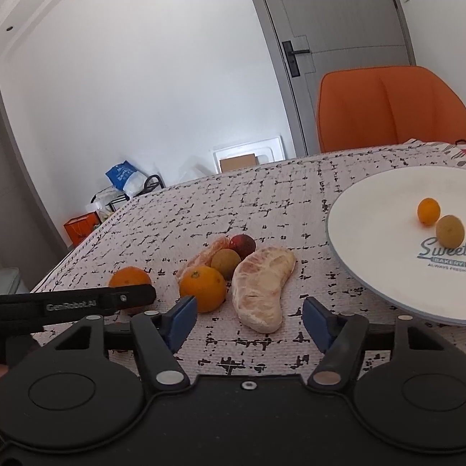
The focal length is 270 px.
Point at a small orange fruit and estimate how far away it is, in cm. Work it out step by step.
Position in the image: (202, 282)
Endpoints: (186, 272), (222, 303)
Size in the image = √((222 − 186)² + (303 − 272)²) = 48 px
Real size ≈ 3.7 cm
Distance = focal length × real size ÷ size in the image = 270 × 3.7 ÷ 48 = 20.8 cm
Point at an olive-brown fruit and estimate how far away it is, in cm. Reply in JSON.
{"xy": [449, 227], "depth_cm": 16.9}
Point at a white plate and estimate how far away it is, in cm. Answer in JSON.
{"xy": [360, 215], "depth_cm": 22.1}
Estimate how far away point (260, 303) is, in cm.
18.5
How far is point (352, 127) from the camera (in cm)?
60.0
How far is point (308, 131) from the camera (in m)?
1.545
